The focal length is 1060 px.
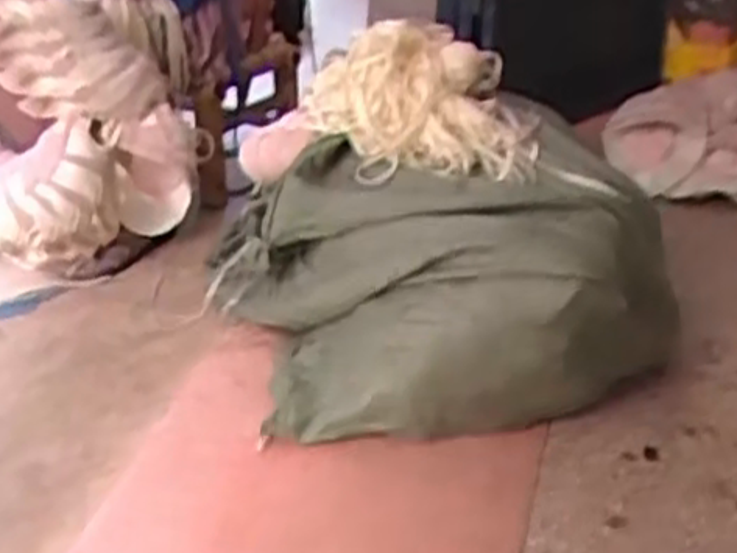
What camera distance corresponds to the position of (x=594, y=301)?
4.301 feet

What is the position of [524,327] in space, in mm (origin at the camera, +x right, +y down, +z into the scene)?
(192, 63, 1305)

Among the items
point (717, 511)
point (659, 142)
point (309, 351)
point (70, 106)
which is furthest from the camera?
point (659, 142)

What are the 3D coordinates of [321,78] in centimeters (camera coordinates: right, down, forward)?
(-6.9, -29.3, 157.8)

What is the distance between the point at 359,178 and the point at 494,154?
0.660 ft

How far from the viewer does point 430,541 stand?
126.3cm

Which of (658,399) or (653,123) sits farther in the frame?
(653,123)

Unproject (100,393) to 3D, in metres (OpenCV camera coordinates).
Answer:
(-0.373, 0.163, 1.493)

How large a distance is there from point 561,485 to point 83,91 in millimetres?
874

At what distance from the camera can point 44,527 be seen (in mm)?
1279

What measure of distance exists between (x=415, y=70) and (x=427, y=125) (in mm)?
93

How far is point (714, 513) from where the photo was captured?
4.357 feet

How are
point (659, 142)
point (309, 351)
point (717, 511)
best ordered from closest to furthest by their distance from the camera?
point (717, 511) < point (309, 351) < point (659, 142)

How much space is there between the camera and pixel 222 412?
144.6 centimetres

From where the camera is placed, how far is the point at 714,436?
1.410 meters

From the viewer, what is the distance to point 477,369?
1.342 m

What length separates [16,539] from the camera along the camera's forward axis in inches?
49.63

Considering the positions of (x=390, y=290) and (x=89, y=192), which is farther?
(x=89, y=192)

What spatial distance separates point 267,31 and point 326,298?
687 mm

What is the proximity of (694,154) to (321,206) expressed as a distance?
41.02 inches

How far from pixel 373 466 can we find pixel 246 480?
0.161 meters

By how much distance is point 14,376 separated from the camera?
60.75 inches
